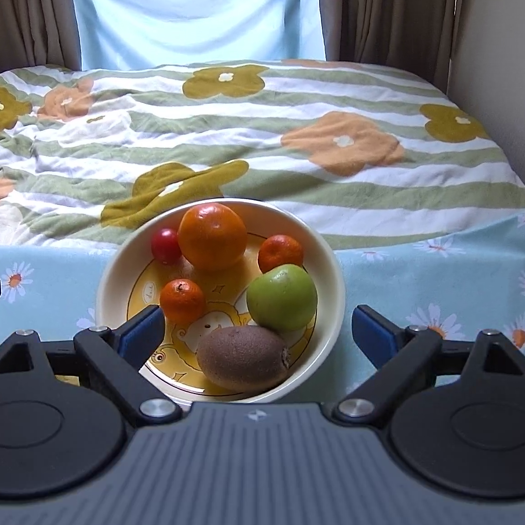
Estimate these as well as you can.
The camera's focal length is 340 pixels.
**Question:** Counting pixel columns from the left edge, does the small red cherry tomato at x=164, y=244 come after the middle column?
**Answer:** no

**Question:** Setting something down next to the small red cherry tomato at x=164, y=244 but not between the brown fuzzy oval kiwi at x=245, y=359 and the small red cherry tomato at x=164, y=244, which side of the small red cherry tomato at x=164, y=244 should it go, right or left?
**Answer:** left

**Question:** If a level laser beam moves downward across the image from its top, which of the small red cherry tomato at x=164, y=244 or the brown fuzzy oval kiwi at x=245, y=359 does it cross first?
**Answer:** the small red cherry tomato

